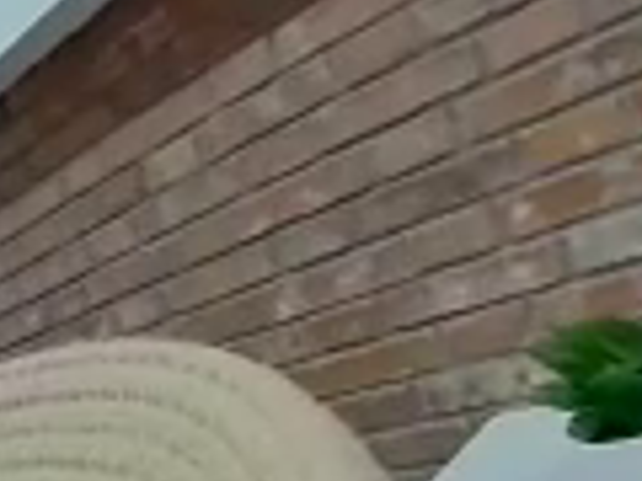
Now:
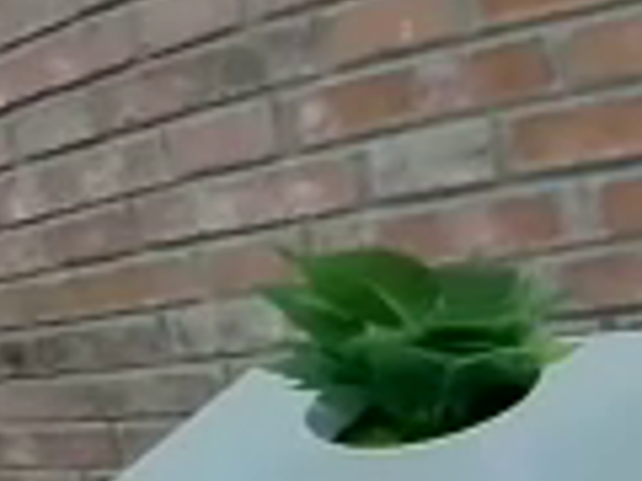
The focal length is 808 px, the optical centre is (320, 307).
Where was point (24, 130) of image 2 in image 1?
[283, 248]
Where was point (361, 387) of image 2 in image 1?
[601, 406]
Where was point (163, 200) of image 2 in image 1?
[406, 292]
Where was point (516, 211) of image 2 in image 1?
out of view
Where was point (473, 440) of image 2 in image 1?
out of view
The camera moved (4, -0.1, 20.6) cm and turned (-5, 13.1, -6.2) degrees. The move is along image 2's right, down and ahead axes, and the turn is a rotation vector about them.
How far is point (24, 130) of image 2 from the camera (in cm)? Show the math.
In image 1: (283, 248)
Lens distortion: too large to triangulate
Estimated depth: about 81.2 cm
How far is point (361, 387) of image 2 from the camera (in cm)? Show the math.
In image 1: (601, 406)
Lens distortion: too large to triangulate
Estimated depth: about 33.6 cm
